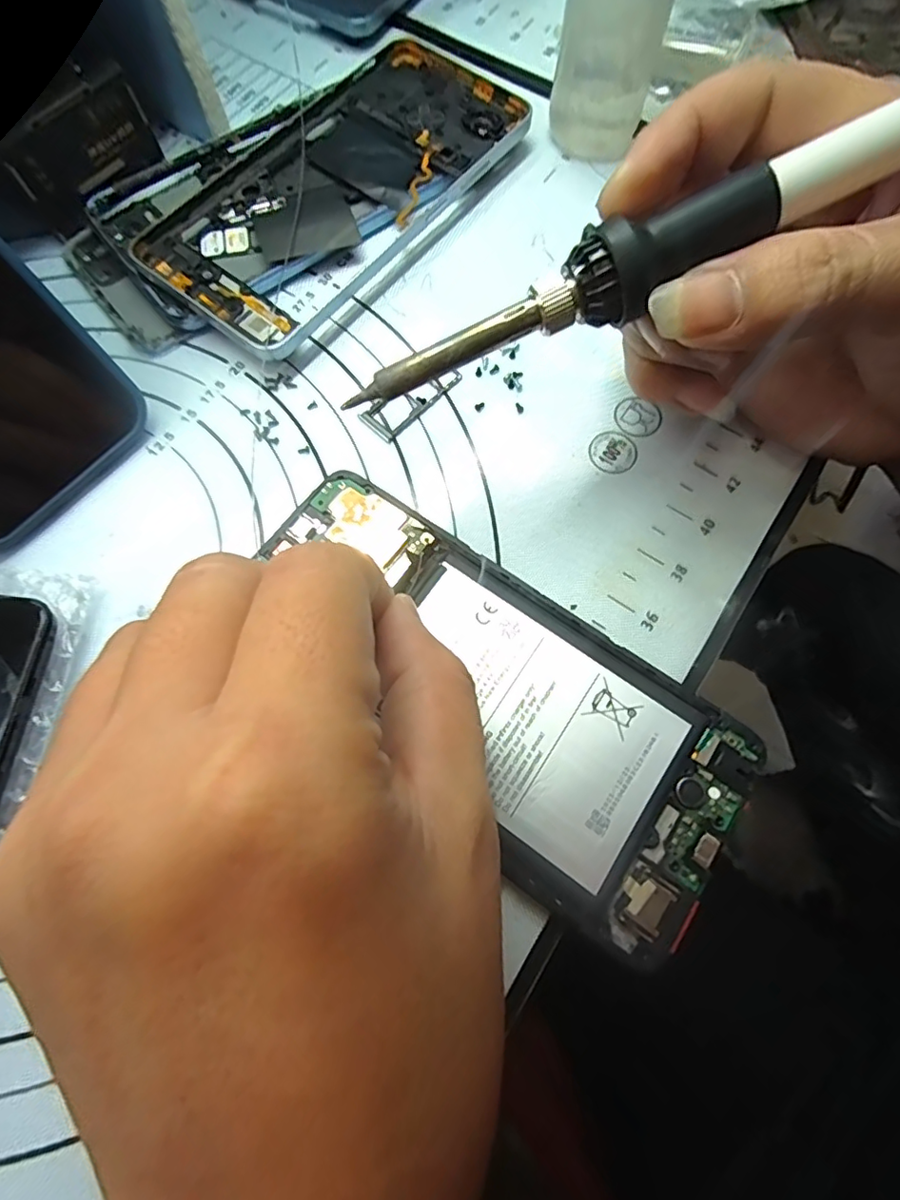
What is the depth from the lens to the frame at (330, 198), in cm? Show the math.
Edges: (201, 317), (468, 68)
Physical size parallel to the image plane ≈ 14.9 cm
Size in pixels = √((468 − 201)² + (317 − 68)²) = 365 px
Focal length ≈ 550 px
Depth = focal length × physical size / size in pixels = 550 × 14.9 / 365 = 22.5 cm
